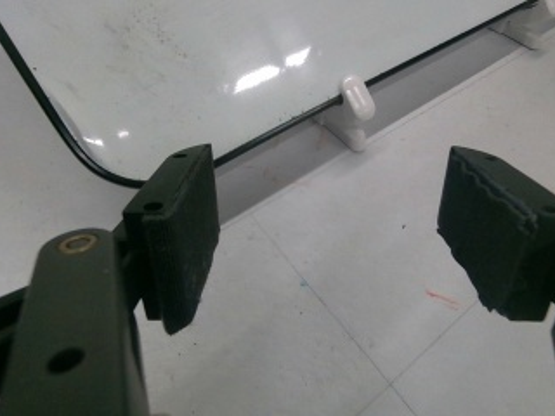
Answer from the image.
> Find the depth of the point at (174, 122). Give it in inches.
Approximately 5.8 in.
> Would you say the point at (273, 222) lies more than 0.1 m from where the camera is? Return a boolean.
True
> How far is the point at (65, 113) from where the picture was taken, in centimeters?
It's 13.5 cm away.
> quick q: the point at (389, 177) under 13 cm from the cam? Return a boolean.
False
